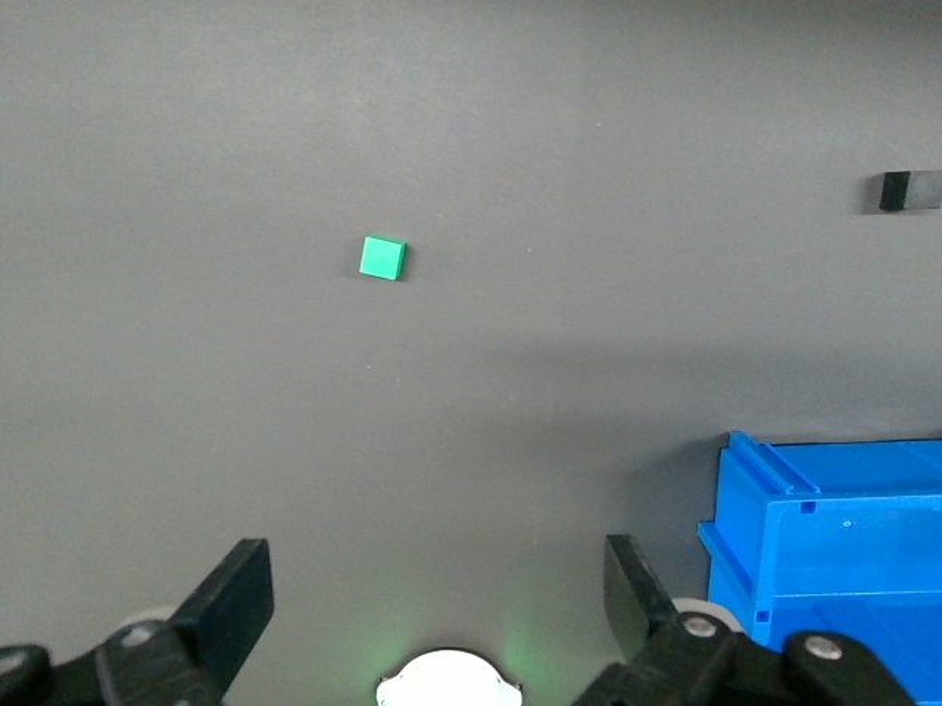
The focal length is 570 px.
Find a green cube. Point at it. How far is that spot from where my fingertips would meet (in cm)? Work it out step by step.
Where the fingertips would meet: pixel (439, 574), depth ≈ 16.4 cm
Green cube: pixel (384, 253), depth ≈ 56.2 cm
Forward = object depth − fingertip depth = 56.2 − 16.4 = 39.8 cm
Right of the fingertips ≈ -7.9 cm
Down from the fingertips ≈ -16.6 cm
Straight-line distance = √(forward² + right² + down²) = √(39.8² + (-7.9)² + (-16.6)²) = 43.8 cm
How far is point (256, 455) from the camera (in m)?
0.649
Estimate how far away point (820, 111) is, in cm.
54.1
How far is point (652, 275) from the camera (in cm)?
58.8
